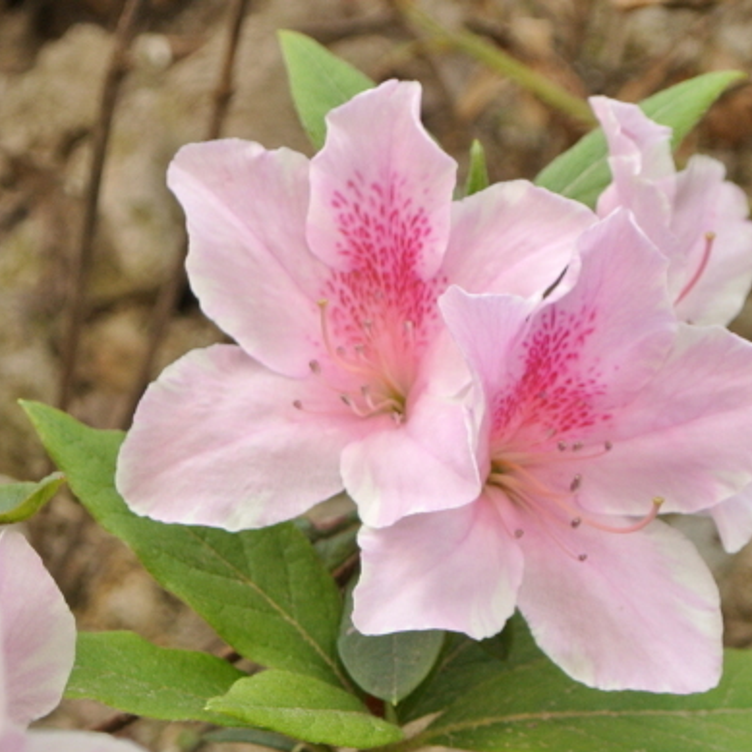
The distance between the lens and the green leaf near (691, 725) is 33.0 centimeters.
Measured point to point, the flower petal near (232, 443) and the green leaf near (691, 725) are 7.7 centimeters apart.
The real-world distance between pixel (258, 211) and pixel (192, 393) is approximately 2.7 centimeters.
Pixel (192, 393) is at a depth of 31.1 centimeters.
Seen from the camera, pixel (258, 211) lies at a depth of 31.4 centimeters.
